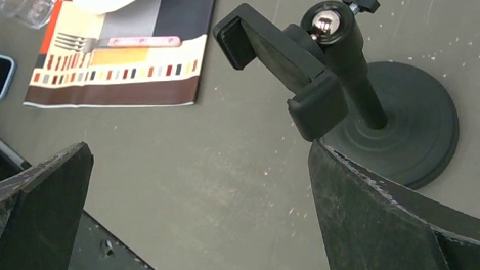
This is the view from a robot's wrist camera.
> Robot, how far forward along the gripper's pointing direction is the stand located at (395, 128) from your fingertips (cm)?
Around 10.2 cm forward.
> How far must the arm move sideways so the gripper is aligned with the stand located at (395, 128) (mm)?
Should be 150 mm right.
